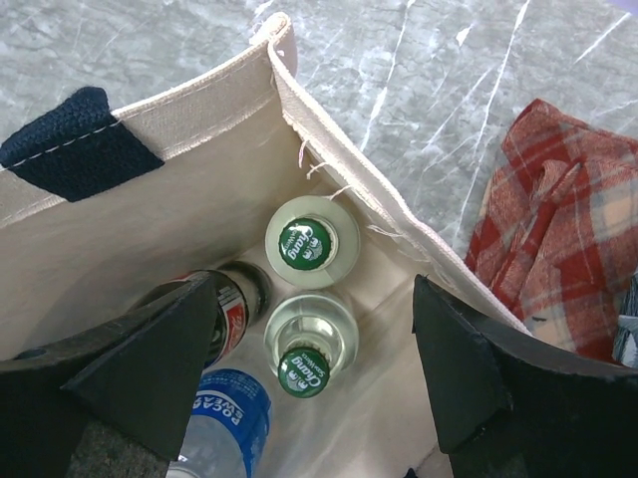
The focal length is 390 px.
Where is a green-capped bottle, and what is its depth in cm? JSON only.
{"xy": [313, 241], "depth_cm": 19.9}
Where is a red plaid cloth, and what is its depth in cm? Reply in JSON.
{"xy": [554, 243], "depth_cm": 33.0}
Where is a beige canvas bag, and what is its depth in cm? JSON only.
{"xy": [244, 141], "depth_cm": 15.4}
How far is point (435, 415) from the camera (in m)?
0.12
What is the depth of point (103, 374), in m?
0.08
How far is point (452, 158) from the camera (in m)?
0.36
